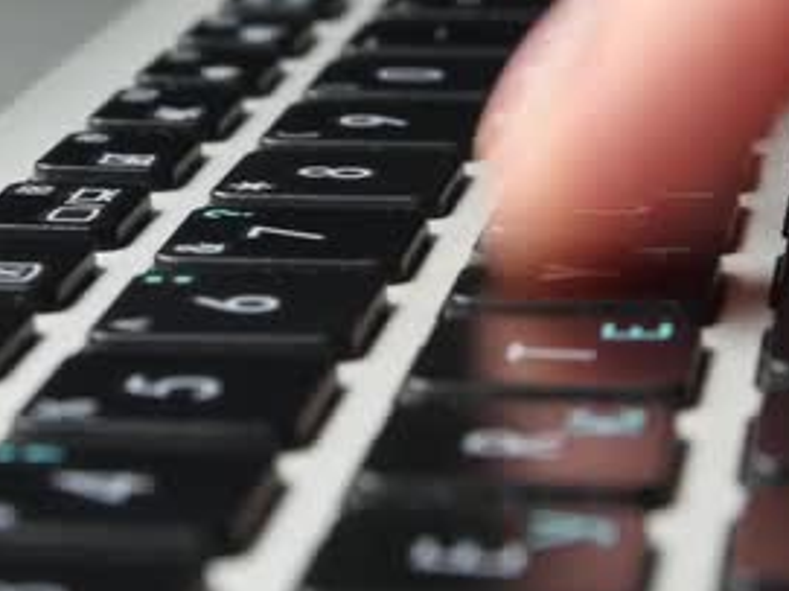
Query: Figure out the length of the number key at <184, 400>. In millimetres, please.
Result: Approximately 15 mm.
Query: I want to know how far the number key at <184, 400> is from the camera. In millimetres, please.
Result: Looks like 167 mm.
